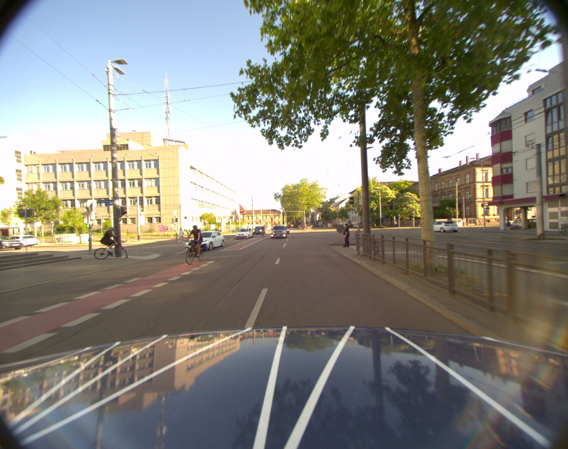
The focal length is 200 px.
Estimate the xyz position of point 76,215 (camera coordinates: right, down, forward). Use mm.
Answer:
(-44962, -2396, 43020)

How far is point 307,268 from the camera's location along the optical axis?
848cm

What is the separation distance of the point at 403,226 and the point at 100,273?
61.2 m

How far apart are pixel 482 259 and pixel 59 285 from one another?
17.4m

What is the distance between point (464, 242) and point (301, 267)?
662 inches

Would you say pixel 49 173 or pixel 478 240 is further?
pixel 49 173

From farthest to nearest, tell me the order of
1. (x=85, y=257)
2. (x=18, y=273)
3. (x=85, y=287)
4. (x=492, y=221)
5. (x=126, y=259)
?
(x=492, y=221)
(x=85, y=257)
(x=126, y=259)
(x=18, y=273)
(x=85, y=287)

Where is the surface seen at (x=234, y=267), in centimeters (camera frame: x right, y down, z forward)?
(-215, 171, 847)

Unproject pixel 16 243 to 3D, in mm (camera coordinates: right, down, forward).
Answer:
(-28561, 1795, 21191)

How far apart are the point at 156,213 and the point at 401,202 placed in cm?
6546

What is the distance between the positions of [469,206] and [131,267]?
70.6 meters

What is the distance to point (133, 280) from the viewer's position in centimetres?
712

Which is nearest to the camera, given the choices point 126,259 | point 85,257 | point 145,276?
point 145,276

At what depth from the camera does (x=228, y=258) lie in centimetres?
1102

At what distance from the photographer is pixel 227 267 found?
8535 millimetres

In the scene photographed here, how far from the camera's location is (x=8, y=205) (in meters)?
48.7

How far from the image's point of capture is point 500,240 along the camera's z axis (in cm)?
1733

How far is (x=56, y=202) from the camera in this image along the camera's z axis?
88.9 ft

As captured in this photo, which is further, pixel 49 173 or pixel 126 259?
pixel 49 173

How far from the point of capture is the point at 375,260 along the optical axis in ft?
23.3

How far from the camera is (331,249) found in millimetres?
13588

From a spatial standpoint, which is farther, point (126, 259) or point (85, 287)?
point (126, 259)

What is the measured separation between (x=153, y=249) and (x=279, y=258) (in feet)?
45.2
